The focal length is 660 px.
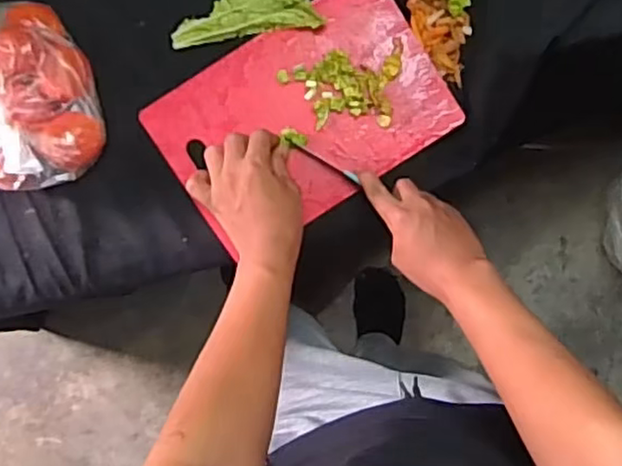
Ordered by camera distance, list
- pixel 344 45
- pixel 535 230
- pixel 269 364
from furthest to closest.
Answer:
pixel 535 230 > pixel 344 45 > pixel 269 364

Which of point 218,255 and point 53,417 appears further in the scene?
point 53,417

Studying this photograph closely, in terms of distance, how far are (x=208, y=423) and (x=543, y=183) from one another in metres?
1.163

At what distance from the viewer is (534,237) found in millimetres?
1424

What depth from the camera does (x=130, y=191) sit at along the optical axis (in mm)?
703

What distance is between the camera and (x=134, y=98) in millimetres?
695

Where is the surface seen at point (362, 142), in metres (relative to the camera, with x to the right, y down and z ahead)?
(0.055, -0.092, 0.676)

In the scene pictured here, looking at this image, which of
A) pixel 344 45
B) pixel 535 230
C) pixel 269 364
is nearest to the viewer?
pixel 269 364

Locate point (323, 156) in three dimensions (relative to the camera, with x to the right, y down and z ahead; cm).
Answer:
(1.5, -7.7, 67.1)

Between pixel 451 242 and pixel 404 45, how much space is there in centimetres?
21.9

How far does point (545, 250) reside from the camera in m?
1.416

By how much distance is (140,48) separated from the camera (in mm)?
691

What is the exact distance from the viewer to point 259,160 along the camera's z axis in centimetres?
61.2

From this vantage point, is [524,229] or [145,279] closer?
[145,279]

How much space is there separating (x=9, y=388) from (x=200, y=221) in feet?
3.185

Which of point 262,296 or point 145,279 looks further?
point 145,279

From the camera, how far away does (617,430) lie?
381 mm

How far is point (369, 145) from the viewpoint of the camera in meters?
0.676

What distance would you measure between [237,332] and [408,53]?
34.7cm

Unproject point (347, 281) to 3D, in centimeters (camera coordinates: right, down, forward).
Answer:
(8.2, 10.1, 139.7)

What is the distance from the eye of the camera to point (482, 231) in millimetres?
1452

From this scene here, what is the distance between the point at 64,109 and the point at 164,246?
0.158 metres

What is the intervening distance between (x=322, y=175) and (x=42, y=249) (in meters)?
0.290
